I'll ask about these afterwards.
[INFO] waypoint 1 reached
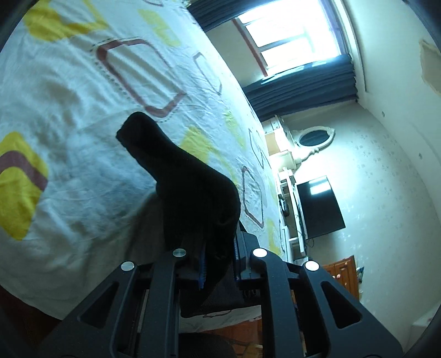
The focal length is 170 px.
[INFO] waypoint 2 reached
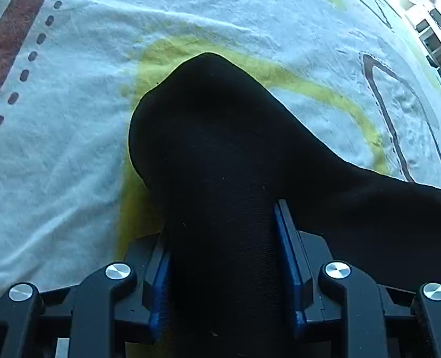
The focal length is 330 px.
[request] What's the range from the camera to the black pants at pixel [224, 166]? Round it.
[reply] about 0.10 meters
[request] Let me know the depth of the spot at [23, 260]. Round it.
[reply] about 0.09 meters
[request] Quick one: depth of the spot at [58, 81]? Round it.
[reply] about 0.12 meters
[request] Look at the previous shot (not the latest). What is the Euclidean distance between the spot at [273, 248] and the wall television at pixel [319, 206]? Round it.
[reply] about 1.45 meters
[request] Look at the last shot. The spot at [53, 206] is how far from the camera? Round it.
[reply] about 0.10 meters
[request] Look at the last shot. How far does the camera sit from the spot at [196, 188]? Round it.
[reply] about 0.10 meters
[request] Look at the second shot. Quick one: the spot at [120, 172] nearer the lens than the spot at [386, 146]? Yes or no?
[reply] yes
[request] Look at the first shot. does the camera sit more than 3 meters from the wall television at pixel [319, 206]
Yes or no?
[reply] no
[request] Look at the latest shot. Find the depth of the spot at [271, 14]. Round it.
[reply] about 0.26 meters
